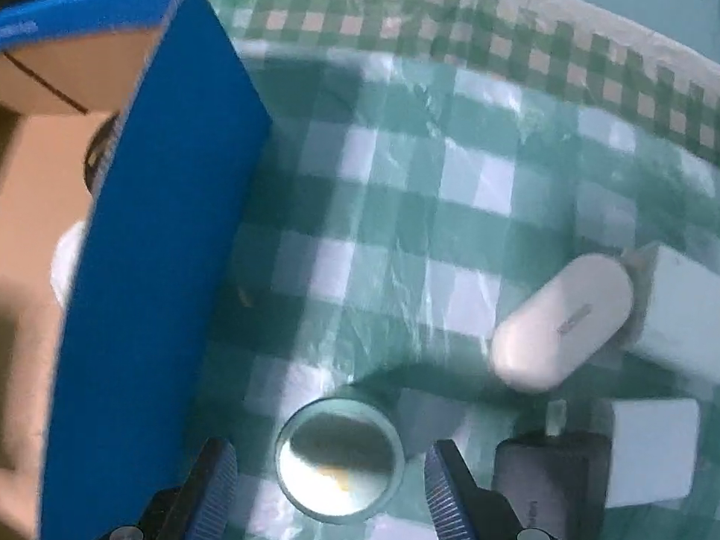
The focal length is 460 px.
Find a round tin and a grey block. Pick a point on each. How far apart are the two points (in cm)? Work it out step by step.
Round tin: pixel (338, 459), depth ≈ 14.5 cm
Grey block: pixel (554, 488), depth ≈ 15.0 cm
Gap across the image ≈ 8.2 cm
Depth gap = 15.0 − 14.5 = 0.5 cm
Distance = √(gap across the image² + depth gap²) = √(8.2² + 0.5²) = 8.2 cm
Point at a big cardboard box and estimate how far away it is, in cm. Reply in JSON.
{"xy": [154, 270], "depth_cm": 15.2}
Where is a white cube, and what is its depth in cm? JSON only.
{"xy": [654, 453], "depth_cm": 16.3}
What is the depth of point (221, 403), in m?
0.217
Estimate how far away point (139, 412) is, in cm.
16.4
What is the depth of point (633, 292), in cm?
17.6
